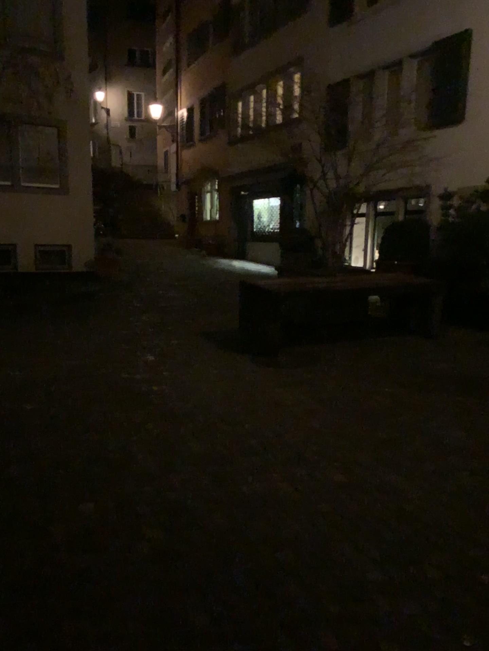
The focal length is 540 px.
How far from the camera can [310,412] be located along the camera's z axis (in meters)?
4.26

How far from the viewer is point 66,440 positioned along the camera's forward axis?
350 cm

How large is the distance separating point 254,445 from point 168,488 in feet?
2.61

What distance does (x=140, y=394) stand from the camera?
175 inches

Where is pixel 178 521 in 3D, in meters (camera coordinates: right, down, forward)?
(-0.32, 0.99, 2.63)

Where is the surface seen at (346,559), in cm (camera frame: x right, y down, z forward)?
(46, 107, 239)

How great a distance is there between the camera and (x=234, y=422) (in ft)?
13.0

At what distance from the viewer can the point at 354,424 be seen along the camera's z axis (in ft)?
13.3

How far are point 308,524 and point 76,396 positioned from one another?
236 cm

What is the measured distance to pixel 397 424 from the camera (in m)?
4.07

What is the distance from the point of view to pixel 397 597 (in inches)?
85.2

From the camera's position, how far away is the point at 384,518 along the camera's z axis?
9.04ft

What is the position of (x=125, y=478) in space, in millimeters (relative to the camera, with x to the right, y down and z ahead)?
(-671, 904, 3037)

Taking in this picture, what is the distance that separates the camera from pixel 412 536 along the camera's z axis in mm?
2607
